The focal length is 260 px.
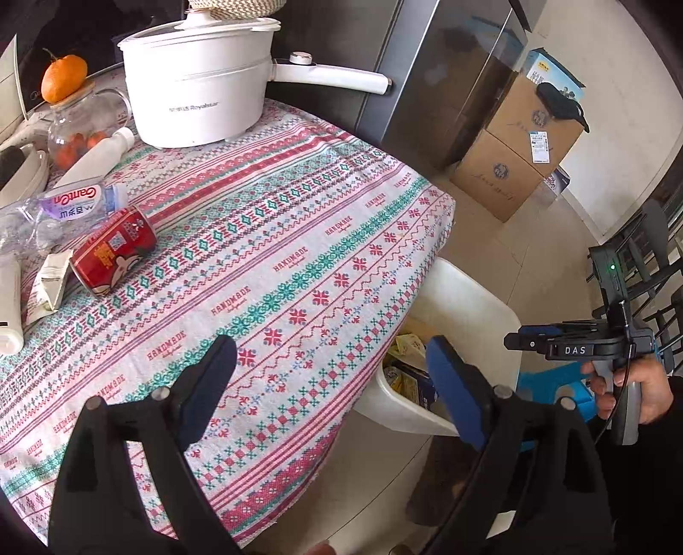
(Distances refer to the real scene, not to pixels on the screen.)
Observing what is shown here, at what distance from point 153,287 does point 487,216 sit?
115.9cm

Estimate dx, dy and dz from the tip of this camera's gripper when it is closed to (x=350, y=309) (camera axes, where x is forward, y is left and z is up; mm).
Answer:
(108, -19, -2)

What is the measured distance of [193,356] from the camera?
7.22 inches

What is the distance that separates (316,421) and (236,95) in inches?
14.67

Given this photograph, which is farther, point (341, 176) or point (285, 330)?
point (341, 176)

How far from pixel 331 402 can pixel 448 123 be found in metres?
0.80

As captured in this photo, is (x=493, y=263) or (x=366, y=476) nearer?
(x=366, y=476)

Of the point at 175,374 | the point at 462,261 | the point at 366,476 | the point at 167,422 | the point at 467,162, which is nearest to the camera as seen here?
the point at 167,422

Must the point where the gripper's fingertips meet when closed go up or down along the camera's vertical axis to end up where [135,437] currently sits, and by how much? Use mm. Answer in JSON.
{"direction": "down", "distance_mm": 19}

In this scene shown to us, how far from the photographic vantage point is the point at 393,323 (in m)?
0.24

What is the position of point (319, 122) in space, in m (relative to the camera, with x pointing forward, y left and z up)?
(0.422, 0.019, 0.263)

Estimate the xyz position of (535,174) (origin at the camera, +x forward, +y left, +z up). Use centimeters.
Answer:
(75.9, -82.0, 37.7)

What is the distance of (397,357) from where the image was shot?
17.06 inches

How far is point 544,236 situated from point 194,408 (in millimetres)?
1621

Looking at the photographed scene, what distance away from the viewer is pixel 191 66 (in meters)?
0.20

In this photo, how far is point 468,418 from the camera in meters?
0.07

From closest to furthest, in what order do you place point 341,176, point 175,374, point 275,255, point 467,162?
1. point 175,374
2. point 275,255
3. point 341,176
4. point 467,162

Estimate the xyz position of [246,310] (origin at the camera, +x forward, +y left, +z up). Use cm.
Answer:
(21.7, 7.2, -3.6)

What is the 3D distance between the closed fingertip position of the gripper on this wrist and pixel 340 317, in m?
0.10

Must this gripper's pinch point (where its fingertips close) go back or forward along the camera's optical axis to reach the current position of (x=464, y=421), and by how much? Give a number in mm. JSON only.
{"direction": "back", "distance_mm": 60}

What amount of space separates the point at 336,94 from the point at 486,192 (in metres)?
0.81

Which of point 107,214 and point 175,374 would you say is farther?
point 107,214

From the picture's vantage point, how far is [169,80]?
7.95 inches

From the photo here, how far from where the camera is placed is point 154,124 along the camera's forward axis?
25.1cm

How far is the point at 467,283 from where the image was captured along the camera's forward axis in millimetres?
367

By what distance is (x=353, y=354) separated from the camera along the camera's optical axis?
215mm

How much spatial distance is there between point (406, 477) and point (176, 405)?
0.56 metres
